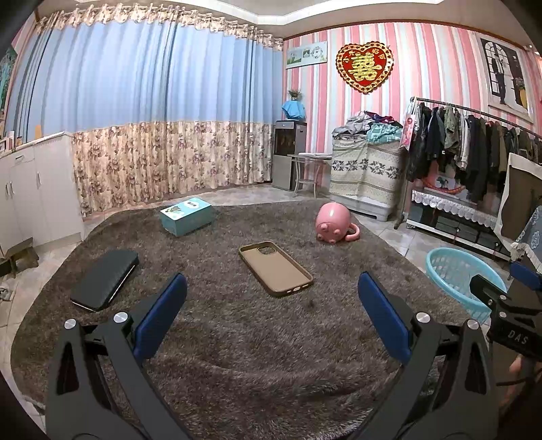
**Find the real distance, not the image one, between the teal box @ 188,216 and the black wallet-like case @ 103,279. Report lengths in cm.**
around 23.1 cm

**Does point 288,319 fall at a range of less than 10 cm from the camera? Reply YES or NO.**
NO

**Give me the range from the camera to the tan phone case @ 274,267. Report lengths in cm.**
around 34.7 cm

